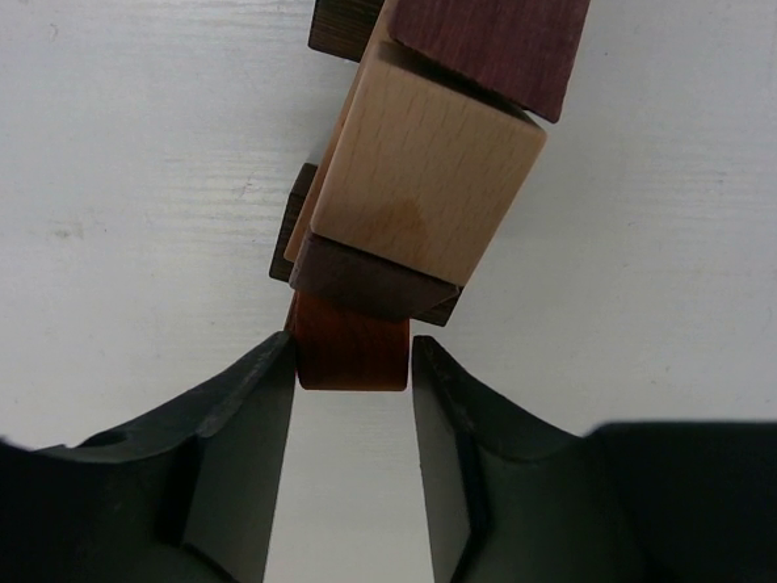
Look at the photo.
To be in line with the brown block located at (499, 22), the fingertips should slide 0.025 m right.
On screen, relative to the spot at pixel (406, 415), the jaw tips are higher.
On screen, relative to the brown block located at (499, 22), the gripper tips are lower.
